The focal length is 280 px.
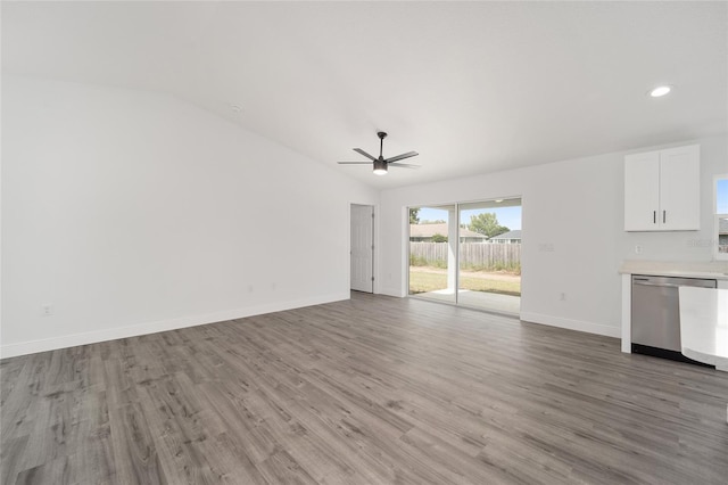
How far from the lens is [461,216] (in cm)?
586

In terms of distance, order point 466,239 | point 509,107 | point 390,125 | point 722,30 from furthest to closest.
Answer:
1. point 466,239
2. point 390,125
3. point 509,107
4. point 722,30

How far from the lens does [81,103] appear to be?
3.78 metres

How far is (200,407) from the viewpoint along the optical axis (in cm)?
231

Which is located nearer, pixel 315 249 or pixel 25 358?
pixel 25 358

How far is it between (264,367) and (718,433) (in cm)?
374

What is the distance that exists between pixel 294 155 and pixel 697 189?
19.7 feet

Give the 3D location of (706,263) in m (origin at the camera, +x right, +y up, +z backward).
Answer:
(4.14, -0.25, -3.38)

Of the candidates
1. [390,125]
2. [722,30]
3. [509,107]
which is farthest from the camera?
[390,125]

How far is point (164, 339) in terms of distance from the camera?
392 cm

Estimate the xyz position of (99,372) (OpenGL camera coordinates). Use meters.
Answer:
(-2.77, -1.36, -2.94)

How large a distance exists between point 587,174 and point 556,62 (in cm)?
241

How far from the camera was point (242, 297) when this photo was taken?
5.09 meters

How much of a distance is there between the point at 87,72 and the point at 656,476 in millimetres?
6595

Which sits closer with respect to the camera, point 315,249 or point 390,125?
point 390,125

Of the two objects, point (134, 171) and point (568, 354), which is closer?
point (568, 354)

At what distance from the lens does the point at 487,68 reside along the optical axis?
9.09ft

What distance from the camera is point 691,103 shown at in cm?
286

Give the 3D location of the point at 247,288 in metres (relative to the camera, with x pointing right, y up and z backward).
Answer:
(-2.14, -0.85, -5.15)

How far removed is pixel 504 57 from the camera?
8.52 feet

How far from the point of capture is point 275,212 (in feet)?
18.1

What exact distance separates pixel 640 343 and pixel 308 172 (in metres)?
5.85

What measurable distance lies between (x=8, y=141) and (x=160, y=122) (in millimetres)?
1616
